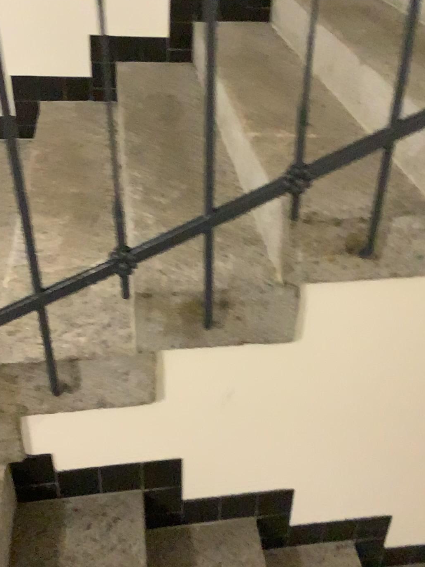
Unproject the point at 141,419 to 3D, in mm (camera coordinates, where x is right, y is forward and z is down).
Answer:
(-162, 1510, 311)

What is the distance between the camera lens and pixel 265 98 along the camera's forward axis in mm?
1813

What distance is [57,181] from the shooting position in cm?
200

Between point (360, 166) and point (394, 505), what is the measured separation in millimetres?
1045

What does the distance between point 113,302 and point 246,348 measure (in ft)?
1.04

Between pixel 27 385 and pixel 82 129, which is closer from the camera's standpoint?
pixel 27 385

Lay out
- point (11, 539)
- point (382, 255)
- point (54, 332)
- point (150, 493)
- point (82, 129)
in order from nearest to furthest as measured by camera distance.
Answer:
1. point (382, 255)
2. point (54, 332)
3. point (11, 539)
4. point (150, 493)
5. point (82, 129)

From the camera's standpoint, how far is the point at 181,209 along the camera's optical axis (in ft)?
5.07

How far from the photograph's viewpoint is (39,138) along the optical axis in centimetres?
227

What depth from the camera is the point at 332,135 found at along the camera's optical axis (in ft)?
5.18

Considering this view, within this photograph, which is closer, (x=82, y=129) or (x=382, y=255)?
(x=382, y=255)

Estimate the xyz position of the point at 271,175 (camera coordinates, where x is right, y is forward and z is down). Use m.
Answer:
(0.14, 1.53, -0.25)

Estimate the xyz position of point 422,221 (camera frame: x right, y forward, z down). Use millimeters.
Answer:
(413, 1279, -121)

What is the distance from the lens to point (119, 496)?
1636 mm

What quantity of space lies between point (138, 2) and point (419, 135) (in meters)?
1.48

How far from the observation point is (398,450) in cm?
171

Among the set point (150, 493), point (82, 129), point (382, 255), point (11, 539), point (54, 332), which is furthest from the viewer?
point (82, 129)

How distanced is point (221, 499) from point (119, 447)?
341mm

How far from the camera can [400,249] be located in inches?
51.1

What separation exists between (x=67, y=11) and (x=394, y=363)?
1757mm

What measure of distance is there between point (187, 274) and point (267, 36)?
130 centimetres

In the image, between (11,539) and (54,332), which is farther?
(11,539)

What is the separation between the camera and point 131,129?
2.01m
